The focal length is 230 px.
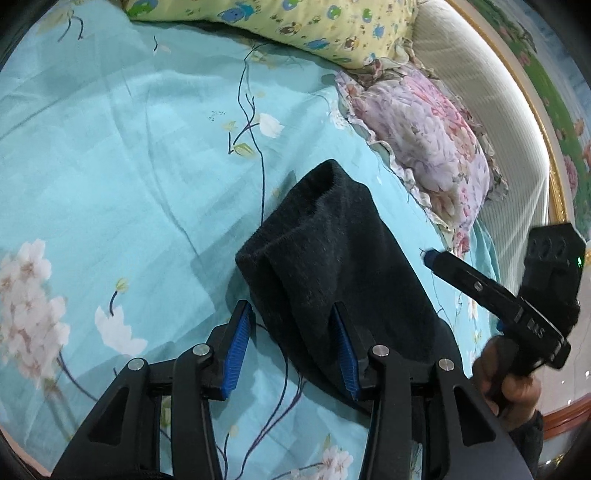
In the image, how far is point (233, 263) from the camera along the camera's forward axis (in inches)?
4.85

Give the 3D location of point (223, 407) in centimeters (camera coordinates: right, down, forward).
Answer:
(-3.3, 7.9, 9.0)

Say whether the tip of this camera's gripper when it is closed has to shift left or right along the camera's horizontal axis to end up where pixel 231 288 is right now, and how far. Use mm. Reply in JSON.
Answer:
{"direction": "left", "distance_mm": 31}

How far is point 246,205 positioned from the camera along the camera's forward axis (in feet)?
0.458

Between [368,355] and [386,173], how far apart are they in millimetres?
298

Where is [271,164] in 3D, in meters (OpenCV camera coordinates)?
(-0.014, -0.063, 0.163)

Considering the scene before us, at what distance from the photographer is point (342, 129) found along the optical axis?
0.260 m

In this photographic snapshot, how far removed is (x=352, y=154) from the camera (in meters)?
0.254

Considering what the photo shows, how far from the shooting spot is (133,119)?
97 mm

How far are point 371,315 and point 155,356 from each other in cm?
14.2

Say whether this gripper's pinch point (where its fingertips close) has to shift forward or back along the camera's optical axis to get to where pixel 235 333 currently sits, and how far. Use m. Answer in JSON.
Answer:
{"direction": "back", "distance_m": 0.042}

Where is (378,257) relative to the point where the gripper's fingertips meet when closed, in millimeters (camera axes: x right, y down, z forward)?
(65, -28, 28)

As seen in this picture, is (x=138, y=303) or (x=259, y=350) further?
(x=259, y=350)

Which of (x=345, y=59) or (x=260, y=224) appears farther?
(x=345, y=59)

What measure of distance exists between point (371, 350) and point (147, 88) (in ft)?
0.625

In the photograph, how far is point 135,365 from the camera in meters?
0.062

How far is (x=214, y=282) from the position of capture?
4.46 inches

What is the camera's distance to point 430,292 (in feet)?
0.922

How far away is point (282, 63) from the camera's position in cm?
22.1

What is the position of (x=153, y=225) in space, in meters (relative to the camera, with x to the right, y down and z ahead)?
(-0.069, -0.012, 0.100)

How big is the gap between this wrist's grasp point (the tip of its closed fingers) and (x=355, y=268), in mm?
54

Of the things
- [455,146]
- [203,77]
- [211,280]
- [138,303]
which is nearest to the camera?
[138,303]

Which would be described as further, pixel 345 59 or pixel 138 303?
pixel 345 59

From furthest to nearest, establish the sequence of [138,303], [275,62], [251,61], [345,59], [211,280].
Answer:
[345,59] → [275,62] → [251,61] → [211,280] → [138,303]

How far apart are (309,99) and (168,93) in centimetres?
17.1

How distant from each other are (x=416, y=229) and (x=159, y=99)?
348 millimetres

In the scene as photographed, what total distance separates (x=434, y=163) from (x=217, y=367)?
16.79 inches
